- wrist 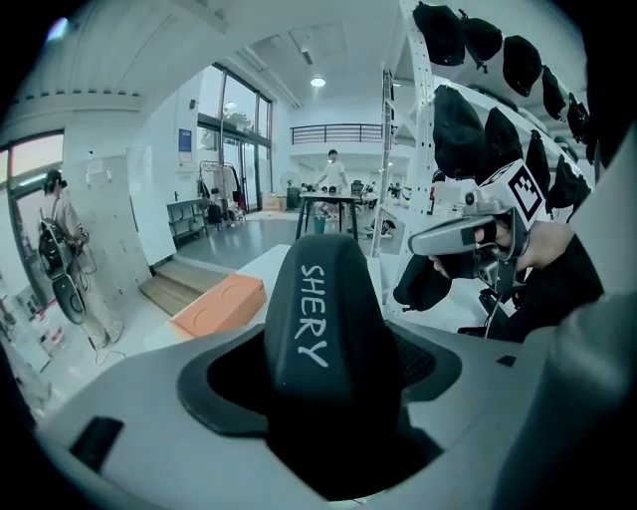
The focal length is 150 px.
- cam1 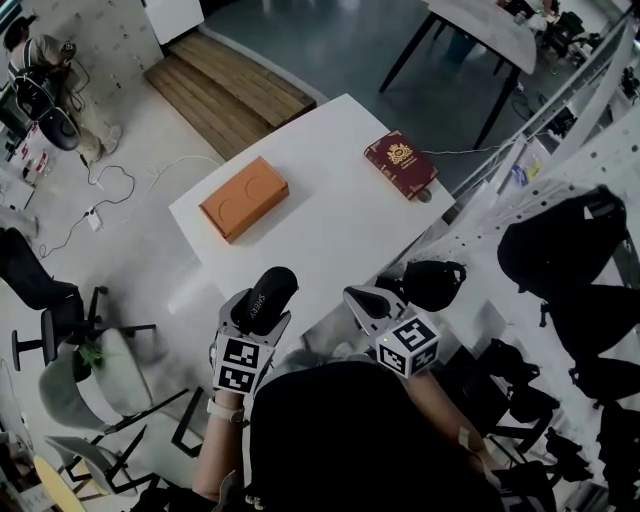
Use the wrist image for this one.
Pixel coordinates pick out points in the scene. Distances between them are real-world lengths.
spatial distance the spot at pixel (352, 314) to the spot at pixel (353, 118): 668 centimeters
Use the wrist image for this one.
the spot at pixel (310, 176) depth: 545 centimeters
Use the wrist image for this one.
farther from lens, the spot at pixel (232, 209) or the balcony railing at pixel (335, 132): the balcony railing at pixel (335, 132)
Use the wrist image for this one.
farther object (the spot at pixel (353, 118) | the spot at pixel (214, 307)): the spot at pixel (353, 118)
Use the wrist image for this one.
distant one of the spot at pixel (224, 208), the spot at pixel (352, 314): the spot at pixel (224, 208)
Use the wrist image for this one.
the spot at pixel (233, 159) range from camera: 360 centimeters
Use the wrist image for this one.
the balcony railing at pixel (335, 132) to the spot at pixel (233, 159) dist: 376 centimeters
